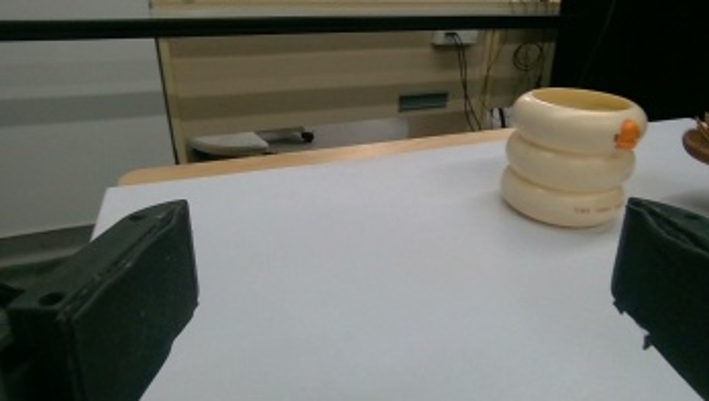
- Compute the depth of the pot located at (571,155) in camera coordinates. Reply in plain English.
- 33.8 cm, roughly.
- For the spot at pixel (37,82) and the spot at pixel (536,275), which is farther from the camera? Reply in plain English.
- I think the spot at pixel (37,82).
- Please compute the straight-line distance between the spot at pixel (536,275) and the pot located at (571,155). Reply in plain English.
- 10.1 cm
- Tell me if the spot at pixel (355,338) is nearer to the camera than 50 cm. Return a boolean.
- True
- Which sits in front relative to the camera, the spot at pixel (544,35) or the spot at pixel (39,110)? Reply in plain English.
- Looks like the spot at pixel (39,110).
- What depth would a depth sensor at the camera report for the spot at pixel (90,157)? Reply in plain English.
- It's 132.1 cm away.
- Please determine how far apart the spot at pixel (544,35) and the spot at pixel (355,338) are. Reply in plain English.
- About 177.7 cm.
